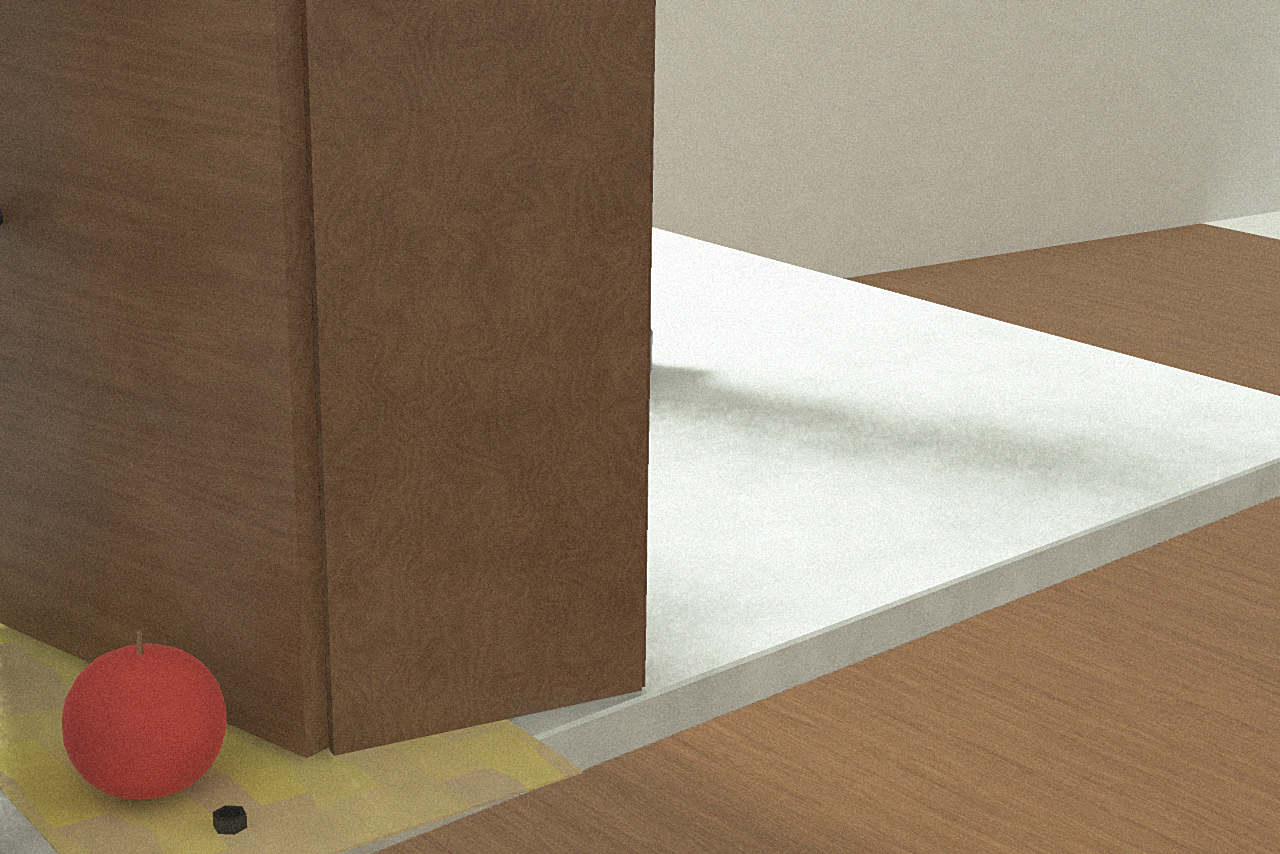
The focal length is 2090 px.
the nut at pixel (229, 819) or pixel (1050, 511) nearer to camera
Answer in a sentence.
=> The nearer one is the nut at pixel (229, 819).
pixel (456, 541) or pixel (652, 513) nearer to camera
Answer in a sentence.
=> The nearer one is pixel (456, 541).
pixel (574, 106) or pixel (758, 516) nearer to camera
Answer in a sentence.
=> The nearer one is pixel (574, 106).
For this image, determine the depth of pixel (308, 766). Tell me briefly.
=> 0.94 m or so.
Along the viewing direction, how far away is pixel (536, 534)? Answer in a sentence.
=> Its depth is about 0.97 m.
What's the spatial distance between pixel (308, 766) and the nut at pixel (229, 819)? Tell me briefly.
=> Approximately 0.07 m.
